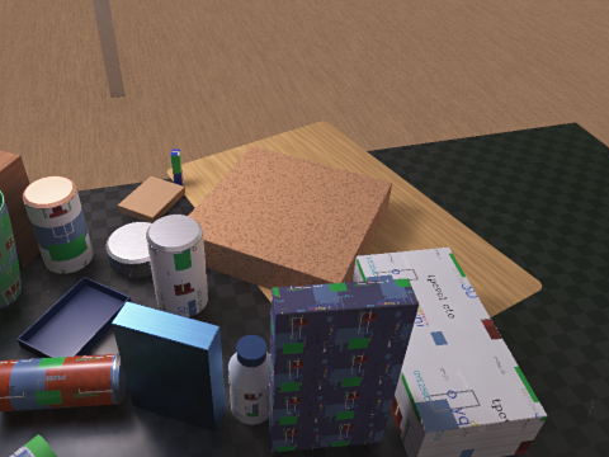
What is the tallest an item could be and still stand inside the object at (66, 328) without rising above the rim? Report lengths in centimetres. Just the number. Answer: 1.5
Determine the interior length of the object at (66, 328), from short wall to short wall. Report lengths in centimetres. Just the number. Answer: 11.4
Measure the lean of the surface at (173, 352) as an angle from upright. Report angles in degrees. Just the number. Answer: 0
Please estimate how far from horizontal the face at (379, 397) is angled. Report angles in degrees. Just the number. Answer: 90
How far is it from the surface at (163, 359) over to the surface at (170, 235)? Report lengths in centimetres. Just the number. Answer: 16.2
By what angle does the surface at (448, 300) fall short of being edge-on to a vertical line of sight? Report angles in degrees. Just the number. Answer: 90
